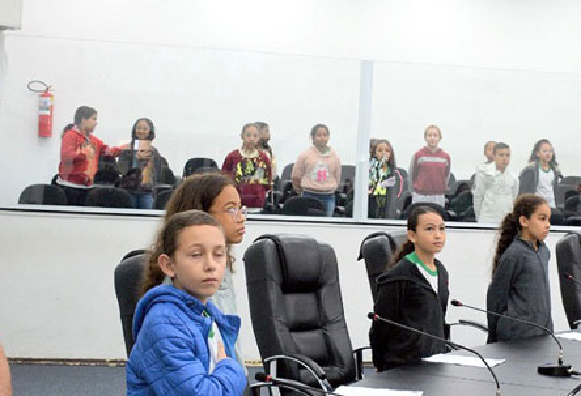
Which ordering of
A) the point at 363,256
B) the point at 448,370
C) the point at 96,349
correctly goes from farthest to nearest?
the point at 96,349 → the point at 363,256 → the point at 448,370

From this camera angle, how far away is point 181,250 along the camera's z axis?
2.29m

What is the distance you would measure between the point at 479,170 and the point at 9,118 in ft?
11.3

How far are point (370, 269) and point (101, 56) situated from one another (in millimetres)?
3629

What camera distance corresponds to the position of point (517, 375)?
10.9ft

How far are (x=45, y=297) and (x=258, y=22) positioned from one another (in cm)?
432

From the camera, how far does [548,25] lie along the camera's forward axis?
10.5 m

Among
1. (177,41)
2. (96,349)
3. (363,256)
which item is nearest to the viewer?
(363,256)

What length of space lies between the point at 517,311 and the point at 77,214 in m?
3.66

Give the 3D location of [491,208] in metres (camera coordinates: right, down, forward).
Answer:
(1.56, 0.08, 7.69)

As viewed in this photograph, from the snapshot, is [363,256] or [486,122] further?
[486,122]

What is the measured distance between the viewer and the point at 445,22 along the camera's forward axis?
10524 mm

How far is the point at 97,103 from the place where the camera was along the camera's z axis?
734 centimetres

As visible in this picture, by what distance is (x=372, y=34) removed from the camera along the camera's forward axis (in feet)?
34.5

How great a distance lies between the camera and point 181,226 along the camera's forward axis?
233 cm

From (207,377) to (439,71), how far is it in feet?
19.3

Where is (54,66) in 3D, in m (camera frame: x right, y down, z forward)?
(-1.63, -0.93, 7.26)

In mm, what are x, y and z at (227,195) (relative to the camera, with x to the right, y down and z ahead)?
(-183, -9, 3014)

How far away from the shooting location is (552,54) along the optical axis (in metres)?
10.5

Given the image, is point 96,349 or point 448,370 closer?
point 448,370

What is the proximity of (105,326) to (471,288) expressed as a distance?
2.66 m

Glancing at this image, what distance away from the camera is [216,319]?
2.34 meters

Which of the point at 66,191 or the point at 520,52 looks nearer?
the point at 66,191
